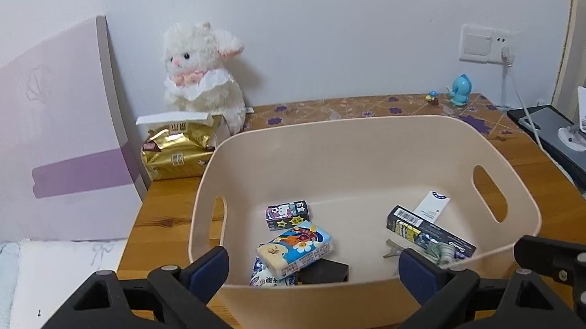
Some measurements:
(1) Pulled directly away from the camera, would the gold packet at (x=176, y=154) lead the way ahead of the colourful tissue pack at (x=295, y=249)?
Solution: yes
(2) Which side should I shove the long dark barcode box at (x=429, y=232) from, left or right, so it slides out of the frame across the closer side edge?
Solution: left
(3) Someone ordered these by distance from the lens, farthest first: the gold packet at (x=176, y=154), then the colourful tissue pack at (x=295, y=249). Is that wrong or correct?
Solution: correct
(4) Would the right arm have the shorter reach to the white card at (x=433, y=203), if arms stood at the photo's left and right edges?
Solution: yes
